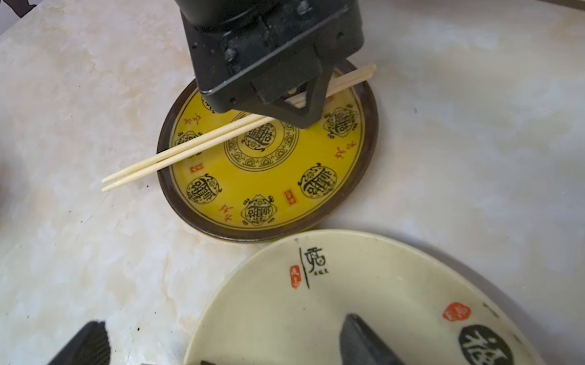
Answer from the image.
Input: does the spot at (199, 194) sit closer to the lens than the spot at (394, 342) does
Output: No.
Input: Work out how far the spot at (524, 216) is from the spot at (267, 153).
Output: They're about 13.7 cm apart.
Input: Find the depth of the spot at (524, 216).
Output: Estimated at 19.1 cm.
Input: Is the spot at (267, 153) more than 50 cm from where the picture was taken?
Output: No.
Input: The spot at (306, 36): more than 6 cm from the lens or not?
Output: Yes.
